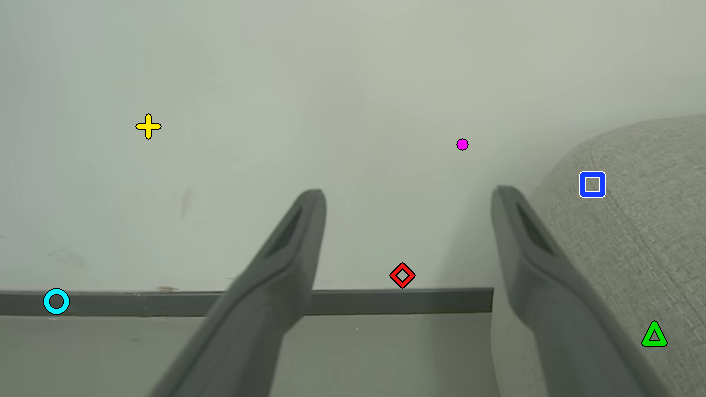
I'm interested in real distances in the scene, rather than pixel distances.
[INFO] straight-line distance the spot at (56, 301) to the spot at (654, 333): 25.2 inches
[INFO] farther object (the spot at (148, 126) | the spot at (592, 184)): The spot at (148, 126)
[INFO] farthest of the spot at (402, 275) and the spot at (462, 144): The spot at (402, 275)
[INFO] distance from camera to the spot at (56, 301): 21.9 inches
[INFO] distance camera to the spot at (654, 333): 6.4 inches
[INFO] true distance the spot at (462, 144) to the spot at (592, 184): 6.0 inches
